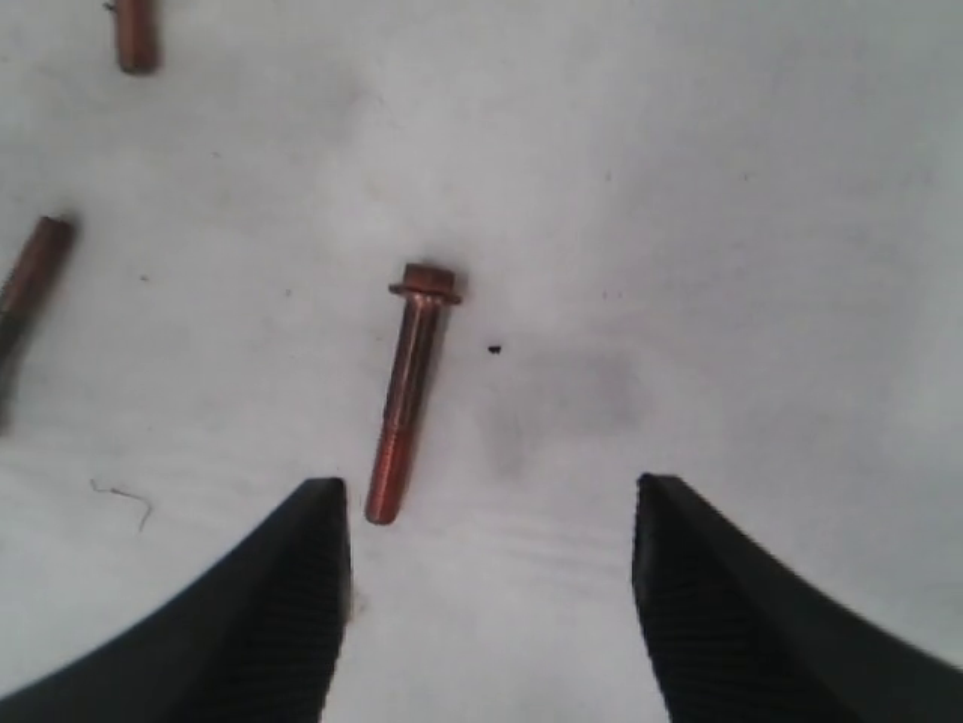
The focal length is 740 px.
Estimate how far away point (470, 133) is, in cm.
21.4
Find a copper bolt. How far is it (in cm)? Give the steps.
Location: (410, 395)
Opposite edges: (368, 486), (433, 265)
Apparent size = sqrt((433 - 368)^2 + (486 - 265)^2) = 230 px
Real size ≈ 6.6 cm
Depth = focal length * real size / apparent size = 740 * 6.6 / 230 = 21.2 cm
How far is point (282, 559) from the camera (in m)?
0.089
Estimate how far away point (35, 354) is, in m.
0.222
